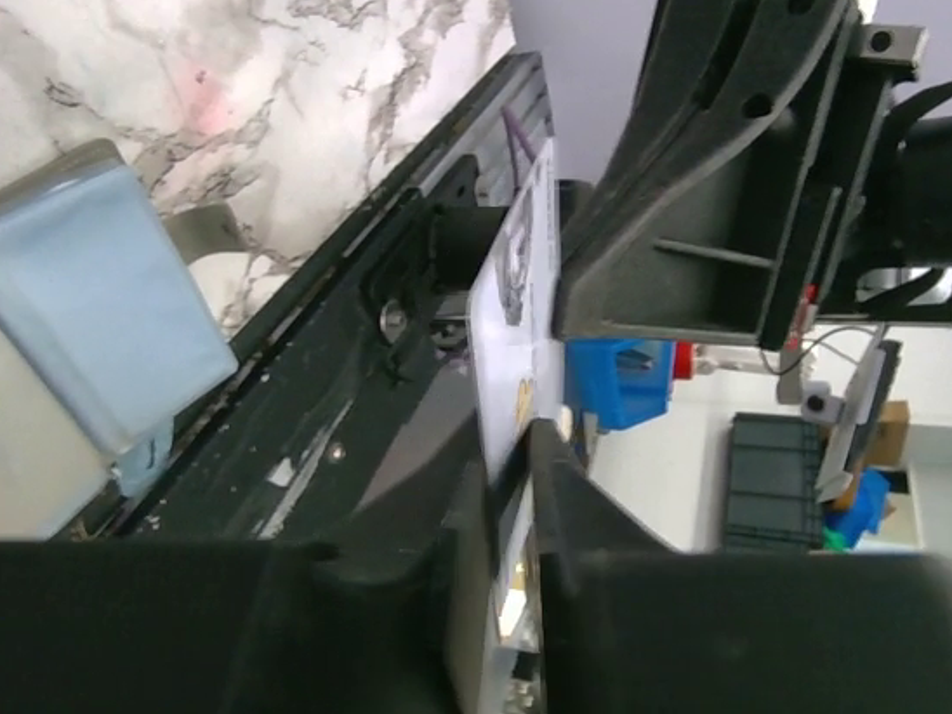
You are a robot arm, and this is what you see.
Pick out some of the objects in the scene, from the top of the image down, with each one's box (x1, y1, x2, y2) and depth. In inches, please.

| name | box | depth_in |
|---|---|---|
| dark gray crate | [721, 413, 823, 552] | 101.8 |
| blue plastic container | [825, 469, 889, 549] | 100.8 |

